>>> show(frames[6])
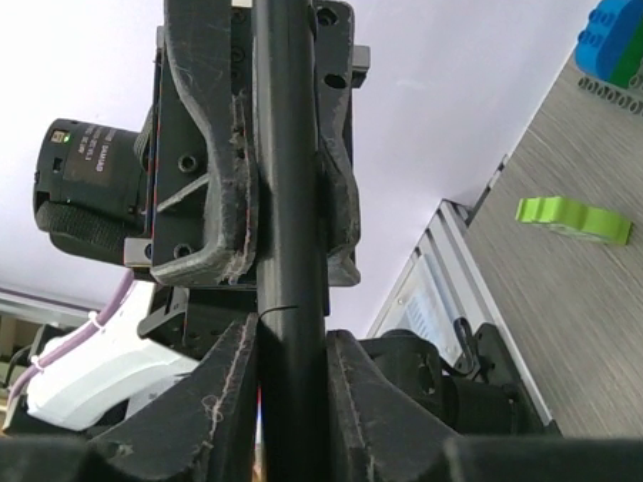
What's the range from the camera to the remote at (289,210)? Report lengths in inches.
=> 5.2 inches
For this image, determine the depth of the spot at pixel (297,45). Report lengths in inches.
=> 5.8 inches
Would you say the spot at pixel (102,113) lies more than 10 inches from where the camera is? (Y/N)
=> Y
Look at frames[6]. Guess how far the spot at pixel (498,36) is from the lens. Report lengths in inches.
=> 25.6 inches
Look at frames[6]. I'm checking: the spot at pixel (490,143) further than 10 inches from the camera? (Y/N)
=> Y
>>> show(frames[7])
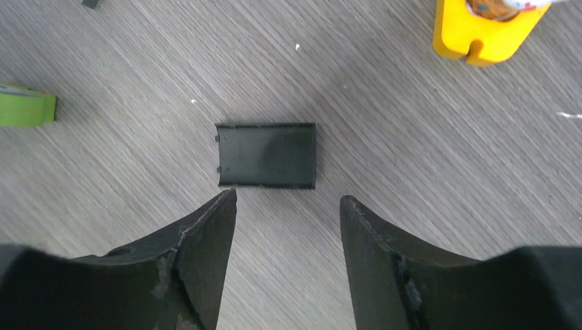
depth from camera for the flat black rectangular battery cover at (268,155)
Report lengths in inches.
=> 7.1 inches
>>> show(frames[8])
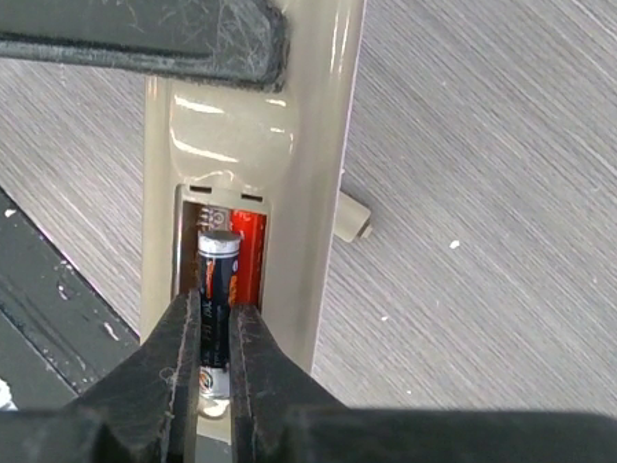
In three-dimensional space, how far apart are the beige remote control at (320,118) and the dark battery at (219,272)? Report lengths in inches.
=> 1.7 inches
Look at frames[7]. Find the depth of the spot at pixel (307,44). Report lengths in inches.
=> 6.8 inches
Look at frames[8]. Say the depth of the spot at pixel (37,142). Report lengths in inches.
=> 15.1 inches
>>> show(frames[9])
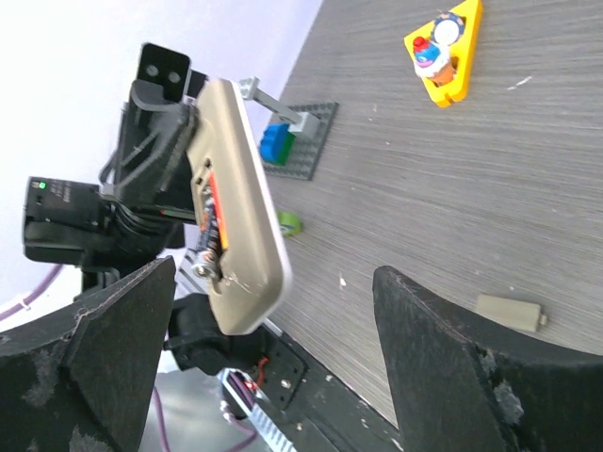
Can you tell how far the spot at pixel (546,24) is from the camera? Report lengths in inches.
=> 17.0 inches
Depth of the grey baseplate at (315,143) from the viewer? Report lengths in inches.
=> 24.5 inches
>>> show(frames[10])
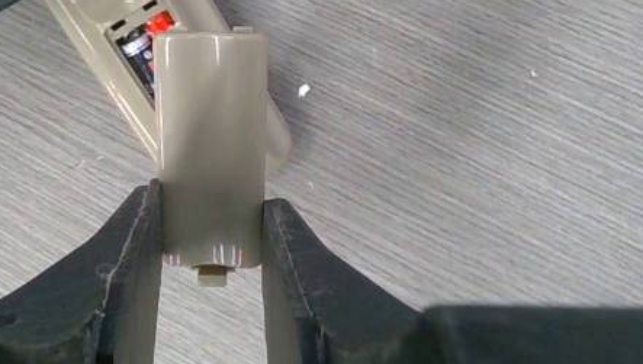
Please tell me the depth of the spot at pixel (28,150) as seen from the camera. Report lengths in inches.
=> 10.3 inches
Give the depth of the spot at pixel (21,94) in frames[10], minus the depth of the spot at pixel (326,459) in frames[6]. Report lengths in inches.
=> 5.5 inches
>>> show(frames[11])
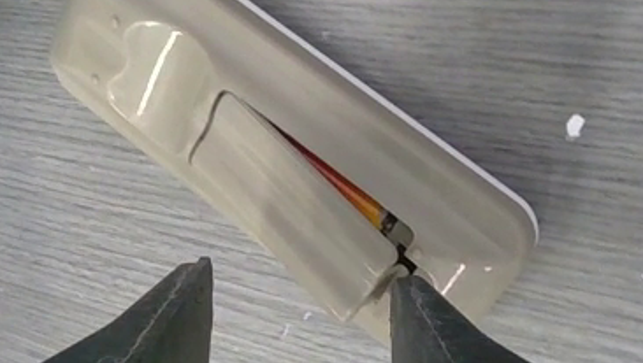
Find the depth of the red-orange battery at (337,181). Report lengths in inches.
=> 6.7 inches
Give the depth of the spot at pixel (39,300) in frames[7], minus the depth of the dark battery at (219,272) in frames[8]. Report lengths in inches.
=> -4.0 inches
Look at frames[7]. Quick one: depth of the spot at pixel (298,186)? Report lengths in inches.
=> 7.1 inches
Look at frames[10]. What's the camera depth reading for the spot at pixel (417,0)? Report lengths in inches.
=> 9.1 inches
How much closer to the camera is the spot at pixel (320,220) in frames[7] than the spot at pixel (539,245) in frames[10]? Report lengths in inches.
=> 2.4 inches
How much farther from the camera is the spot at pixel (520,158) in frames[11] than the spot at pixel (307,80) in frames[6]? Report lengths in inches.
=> 1.0 inches
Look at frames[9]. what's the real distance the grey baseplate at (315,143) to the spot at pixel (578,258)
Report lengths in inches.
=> 14.9 inches
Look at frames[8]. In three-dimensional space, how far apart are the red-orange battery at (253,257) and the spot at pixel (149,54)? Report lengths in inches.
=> 2.1 inches
